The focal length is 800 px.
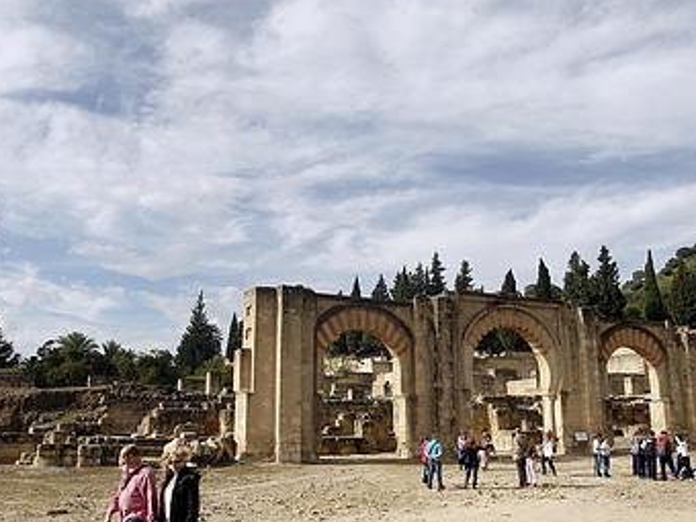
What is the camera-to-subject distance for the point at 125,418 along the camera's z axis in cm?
3101

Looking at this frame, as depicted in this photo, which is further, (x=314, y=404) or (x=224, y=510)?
(x=314, y=404)

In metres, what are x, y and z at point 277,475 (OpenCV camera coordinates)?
(-1.57, 4.80, 17.88)

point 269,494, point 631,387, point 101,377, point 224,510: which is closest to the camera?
point 224,510

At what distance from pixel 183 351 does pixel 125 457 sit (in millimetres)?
68551

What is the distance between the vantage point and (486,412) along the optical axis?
28.7m

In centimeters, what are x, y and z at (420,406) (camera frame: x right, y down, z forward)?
(214, 429, 2354)

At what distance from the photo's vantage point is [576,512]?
10717 mm

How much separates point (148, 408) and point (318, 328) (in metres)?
11.7

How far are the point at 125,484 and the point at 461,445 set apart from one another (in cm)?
1017

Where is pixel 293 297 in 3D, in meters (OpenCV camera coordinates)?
(-1.53, 1.05, 22.52)

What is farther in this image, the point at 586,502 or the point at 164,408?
the point at 164,408

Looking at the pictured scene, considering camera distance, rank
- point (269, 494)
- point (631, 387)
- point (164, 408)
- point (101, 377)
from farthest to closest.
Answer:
point (101, 377)
point (631, 387)
point (164, 408)
point (269, 494)

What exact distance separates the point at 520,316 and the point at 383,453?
638 centimetres

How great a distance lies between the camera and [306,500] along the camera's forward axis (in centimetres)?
1280

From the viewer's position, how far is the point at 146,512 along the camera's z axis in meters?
5.93

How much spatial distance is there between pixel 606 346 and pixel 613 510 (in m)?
16.7

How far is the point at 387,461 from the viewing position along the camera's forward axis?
22071mm

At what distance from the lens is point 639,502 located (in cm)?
1199

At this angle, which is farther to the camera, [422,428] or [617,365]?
[617,365]

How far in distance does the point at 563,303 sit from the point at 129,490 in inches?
881

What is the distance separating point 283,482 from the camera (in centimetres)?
1635

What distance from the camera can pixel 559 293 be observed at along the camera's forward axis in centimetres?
7288
